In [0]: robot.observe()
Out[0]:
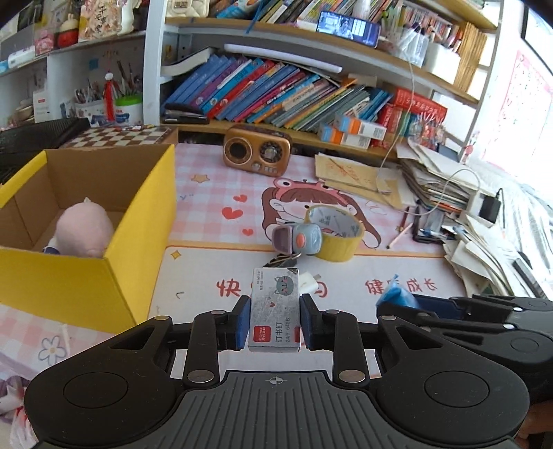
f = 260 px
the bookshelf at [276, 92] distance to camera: 608 mm.
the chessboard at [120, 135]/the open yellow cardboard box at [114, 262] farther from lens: The chessboard.
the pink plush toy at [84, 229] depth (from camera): 229 mm.
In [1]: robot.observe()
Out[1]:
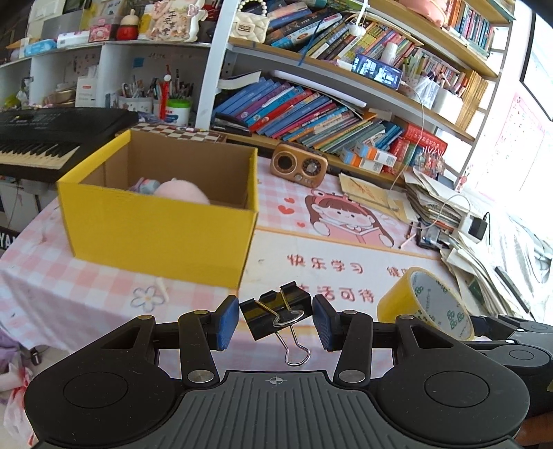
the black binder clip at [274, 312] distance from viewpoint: 133 mm.
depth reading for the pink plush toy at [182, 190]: 335 mm.
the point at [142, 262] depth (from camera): 281 mm.
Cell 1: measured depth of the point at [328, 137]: 780 mm.
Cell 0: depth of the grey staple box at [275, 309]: 140 mm.
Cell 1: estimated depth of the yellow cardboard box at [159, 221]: 246 mm.
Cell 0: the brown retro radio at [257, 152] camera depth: 484 mm.
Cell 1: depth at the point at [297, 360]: 291 mm.
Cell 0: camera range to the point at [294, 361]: 238 mm.
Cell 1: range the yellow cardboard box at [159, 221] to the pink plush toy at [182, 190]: 103 mm.
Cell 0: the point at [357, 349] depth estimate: 72 mm.
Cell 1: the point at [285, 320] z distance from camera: 133 mm.
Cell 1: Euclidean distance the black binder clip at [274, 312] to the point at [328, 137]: 762 mm.
